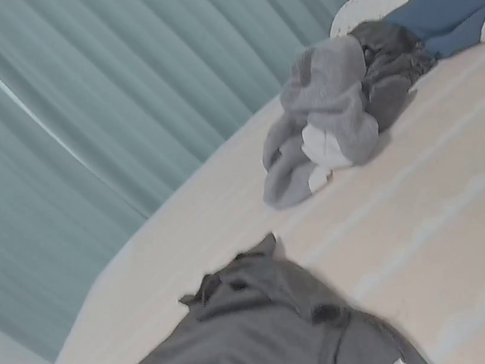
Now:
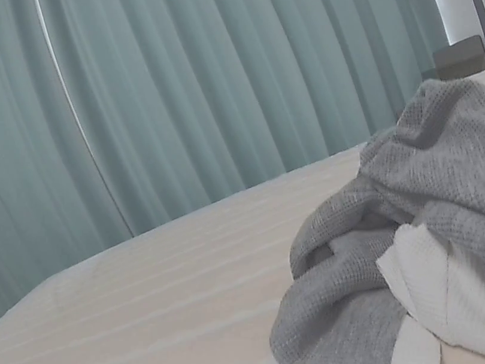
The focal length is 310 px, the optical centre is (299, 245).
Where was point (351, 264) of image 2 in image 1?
[290, 154]
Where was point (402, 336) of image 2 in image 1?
[314, 174]
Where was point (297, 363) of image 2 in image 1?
[278, 203]
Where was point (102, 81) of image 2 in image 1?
[68, 101]
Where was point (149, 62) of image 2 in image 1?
[101, 69]
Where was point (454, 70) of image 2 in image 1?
out of view
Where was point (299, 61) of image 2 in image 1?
[228, 17]
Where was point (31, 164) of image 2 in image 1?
[37, 196]
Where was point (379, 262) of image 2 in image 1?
[302, 148]
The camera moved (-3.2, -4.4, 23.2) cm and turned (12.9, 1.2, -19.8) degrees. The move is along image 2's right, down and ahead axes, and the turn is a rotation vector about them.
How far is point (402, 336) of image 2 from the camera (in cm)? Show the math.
Match in image 1: (314, 174)
Lens distortion: too large to triangulate
Depth by eye ~ 15.7 cm
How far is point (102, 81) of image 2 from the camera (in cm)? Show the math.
Match in image 1: (68, 101)
Lens distortion: too large to triangulate
Depth by eye ~ 112.6 cm
